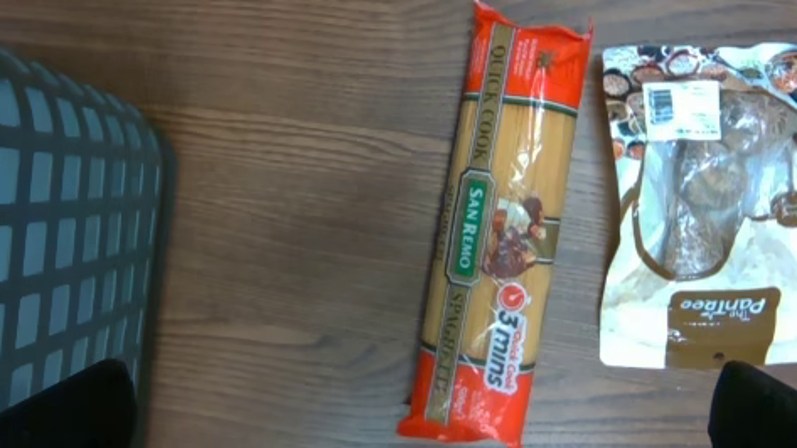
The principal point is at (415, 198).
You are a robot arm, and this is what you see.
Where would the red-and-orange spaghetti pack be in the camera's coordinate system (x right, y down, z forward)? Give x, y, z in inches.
(2.2, 1.1, 14.6)
